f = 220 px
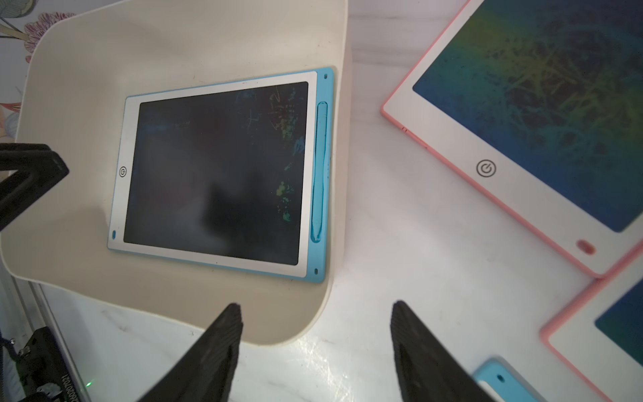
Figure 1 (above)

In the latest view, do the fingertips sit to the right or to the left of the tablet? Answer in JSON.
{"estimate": "right"}

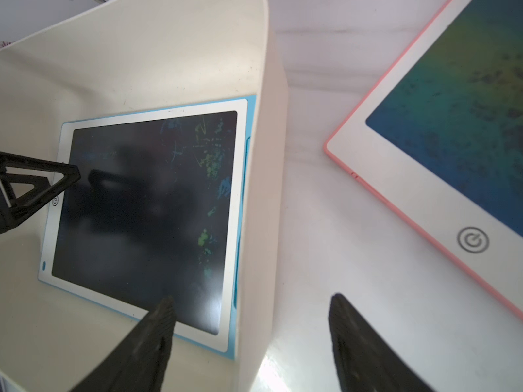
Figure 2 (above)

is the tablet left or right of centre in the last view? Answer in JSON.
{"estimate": "left"}

